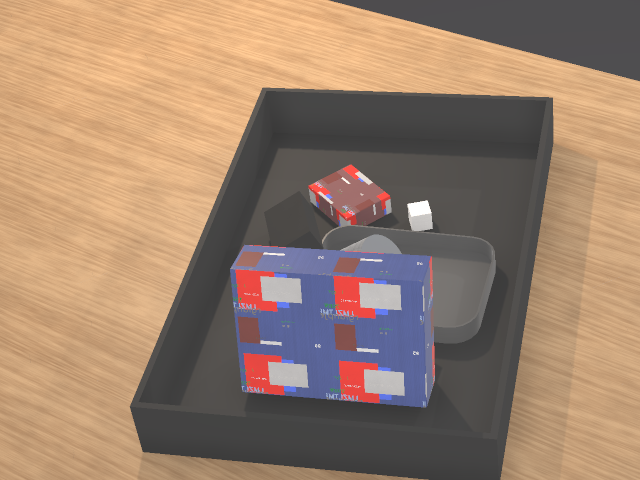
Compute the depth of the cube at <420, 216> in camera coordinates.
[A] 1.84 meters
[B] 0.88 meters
[A] 1.84 meters
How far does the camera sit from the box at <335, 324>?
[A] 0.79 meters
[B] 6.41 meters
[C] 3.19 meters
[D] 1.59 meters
[D] 1.59 meters
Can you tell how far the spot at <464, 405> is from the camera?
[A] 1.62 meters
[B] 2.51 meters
[A] 1.62 meters
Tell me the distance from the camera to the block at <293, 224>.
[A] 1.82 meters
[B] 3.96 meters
[A] 1.82 meters
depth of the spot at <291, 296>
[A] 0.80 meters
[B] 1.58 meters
[B] 1.58 meters
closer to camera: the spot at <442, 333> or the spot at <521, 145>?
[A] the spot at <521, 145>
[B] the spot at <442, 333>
[B] the spot at <442, 333>
